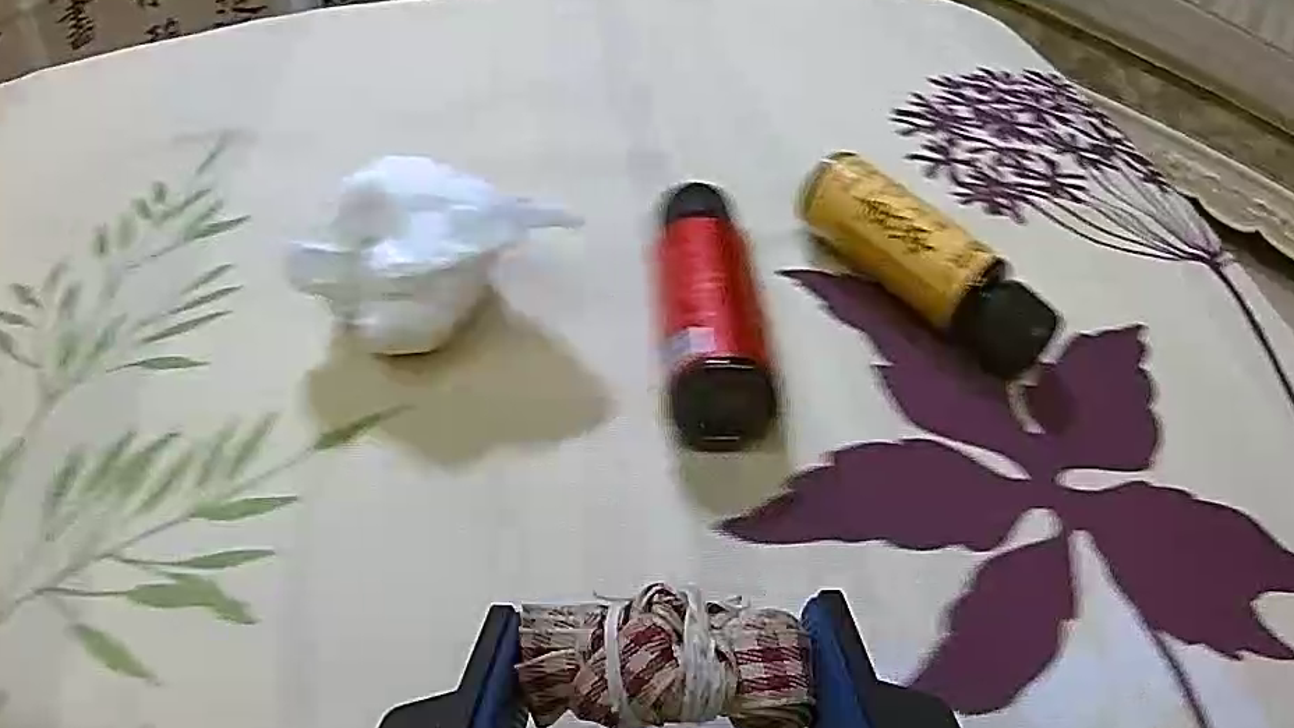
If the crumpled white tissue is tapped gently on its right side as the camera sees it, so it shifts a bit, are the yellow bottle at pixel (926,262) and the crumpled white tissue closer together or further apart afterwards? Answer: further apart
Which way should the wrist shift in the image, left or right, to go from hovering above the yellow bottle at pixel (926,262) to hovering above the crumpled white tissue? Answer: left
